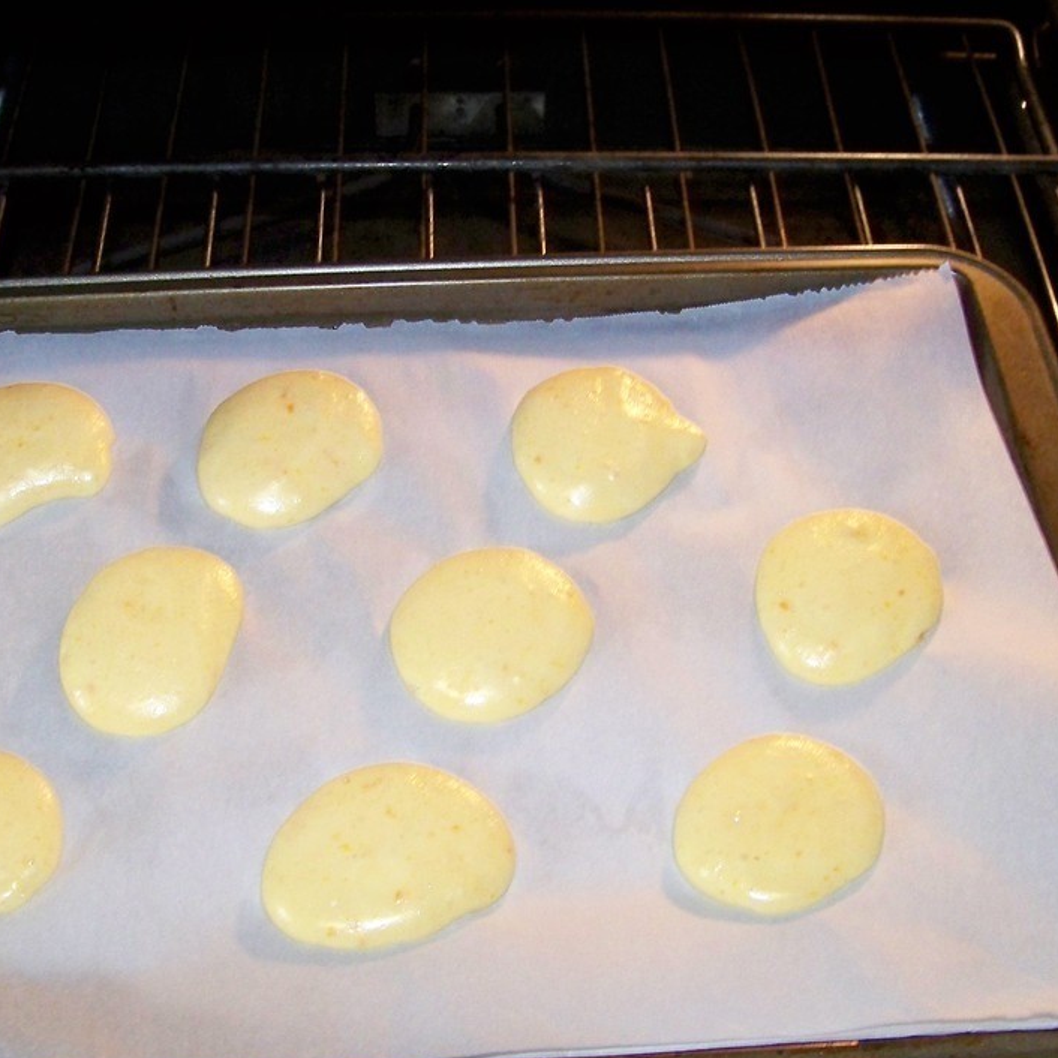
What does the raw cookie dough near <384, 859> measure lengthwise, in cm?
~6.4 centimetres.
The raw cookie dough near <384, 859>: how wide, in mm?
~45 millimetres.
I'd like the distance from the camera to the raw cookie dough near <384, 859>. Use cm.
~44.7 centimetres.
